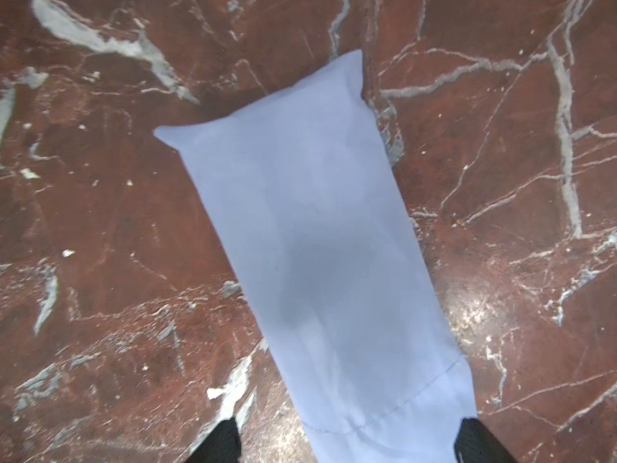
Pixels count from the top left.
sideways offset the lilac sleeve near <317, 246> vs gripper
Approximately 1.2 cm to the left.
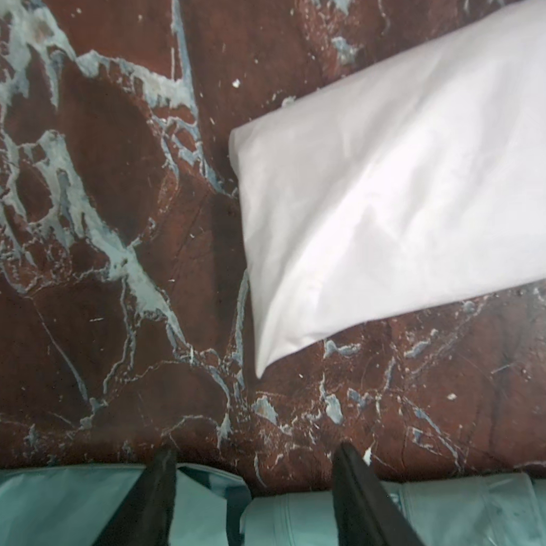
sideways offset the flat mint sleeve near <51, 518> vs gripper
Approximately 10.8 cm to the left.
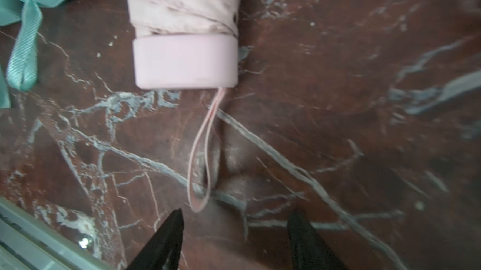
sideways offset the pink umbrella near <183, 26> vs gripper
Approximately 2.4 cm to the left.
